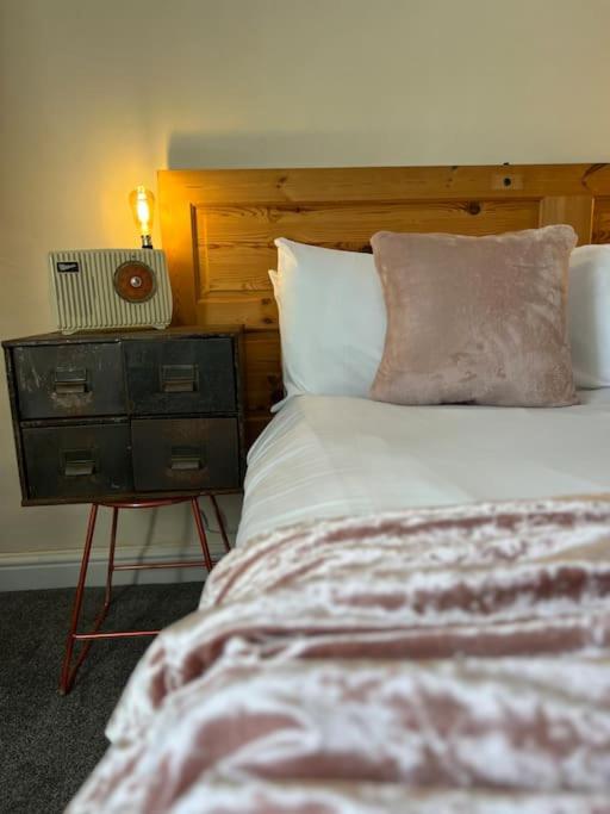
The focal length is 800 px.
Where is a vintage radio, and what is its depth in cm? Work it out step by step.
Pixel: (110, 289)
Endpoints: (50, 287), (170, 290)
Apparent size = √((170 - 50)² + (290 - 287)²) = 120 px
Actual size ≈ 31.4 cm
Depth = focal length · actual size / apparent size = 800 · 31.4 / 120 = 209.3 cm
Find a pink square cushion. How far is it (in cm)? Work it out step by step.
Pixel: (475, 318)
Endpoints: (387, 318), (566, 321)
Apparent size = √((566 - 387)² + (321 - 318)²) = 179 px
Actual size ≈ 41.5 cm
Depth = focal length · actual size / apparent size = 800 · 41.5 / 179 = 185.5 cm
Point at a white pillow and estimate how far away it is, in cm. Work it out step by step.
Pixel: (328, 319)
Endpoints: (318, 247), (338, 395)
Apparent size = √((338 - 318)² + (395 - 247)²) = 149 px
Actual size ≈ 37.9 cm
Depth = focal length · actual size / apparent size = 800 · 37.9 / 149 = 203.5 cm
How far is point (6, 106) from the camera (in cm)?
224.2
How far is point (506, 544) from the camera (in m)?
1.093
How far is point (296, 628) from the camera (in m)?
0.986
